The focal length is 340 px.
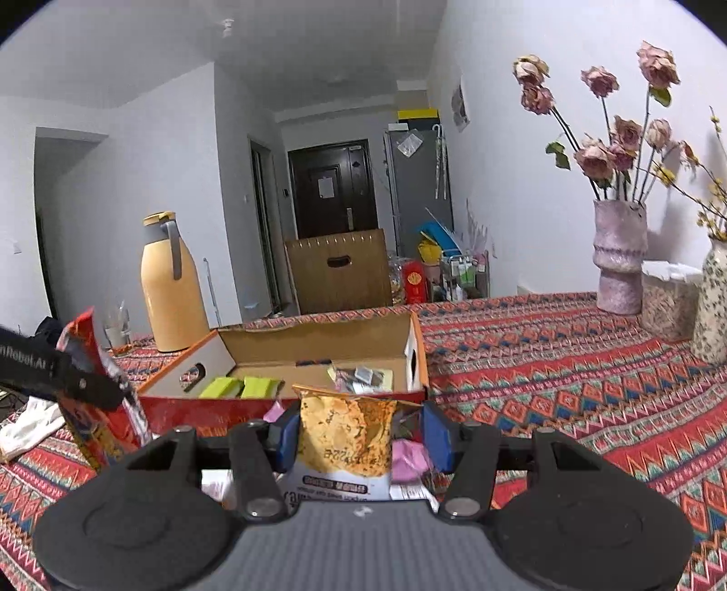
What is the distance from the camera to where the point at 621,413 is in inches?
11.14

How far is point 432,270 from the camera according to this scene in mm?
2222

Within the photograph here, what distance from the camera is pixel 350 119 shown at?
418.2 cm

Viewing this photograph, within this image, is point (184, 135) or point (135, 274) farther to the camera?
point (135, 274)

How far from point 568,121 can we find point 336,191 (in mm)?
4181

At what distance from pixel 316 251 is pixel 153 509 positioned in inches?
50.31

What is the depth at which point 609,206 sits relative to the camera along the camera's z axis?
19.77 inches

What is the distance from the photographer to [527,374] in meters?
0.406

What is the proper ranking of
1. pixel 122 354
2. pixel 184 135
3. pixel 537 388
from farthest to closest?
pixel 184 135, pixel 122 354, pixel 537 388

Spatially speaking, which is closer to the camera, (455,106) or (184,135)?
(455,106)

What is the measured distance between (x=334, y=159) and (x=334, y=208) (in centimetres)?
73.3

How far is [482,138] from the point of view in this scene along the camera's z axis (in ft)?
5.551

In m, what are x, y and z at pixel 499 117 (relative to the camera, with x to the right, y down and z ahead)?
(0.671, -1.050, 1.351)

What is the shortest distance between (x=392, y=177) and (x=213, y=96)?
6.044 feet

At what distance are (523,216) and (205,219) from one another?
2507 mm

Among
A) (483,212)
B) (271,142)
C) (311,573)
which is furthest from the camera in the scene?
(271,142)

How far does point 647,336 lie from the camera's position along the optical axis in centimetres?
43.2

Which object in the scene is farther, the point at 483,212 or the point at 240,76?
the point at 240,76

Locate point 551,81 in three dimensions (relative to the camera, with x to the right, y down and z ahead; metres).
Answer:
(0.636, -0.840, 0.782)

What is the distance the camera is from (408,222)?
9.805 ft

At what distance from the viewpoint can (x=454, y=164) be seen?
2543 mm

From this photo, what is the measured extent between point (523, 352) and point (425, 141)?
2.891 meters

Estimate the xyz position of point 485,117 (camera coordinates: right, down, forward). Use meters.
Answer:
(0.674, -1.176, 1.532)
